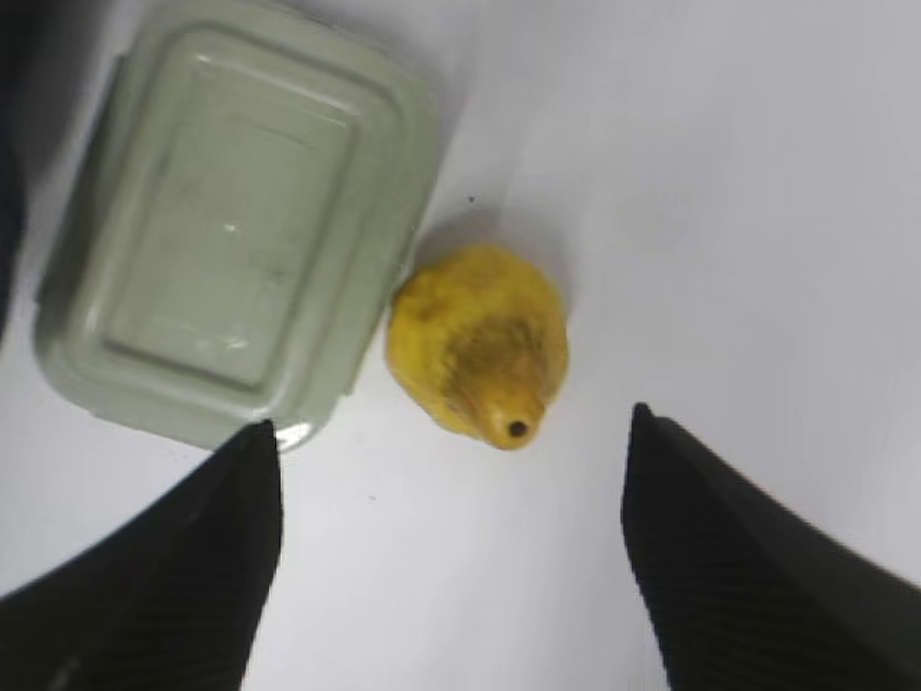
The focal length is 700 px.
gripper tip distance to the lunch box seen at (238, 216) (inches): 5.6
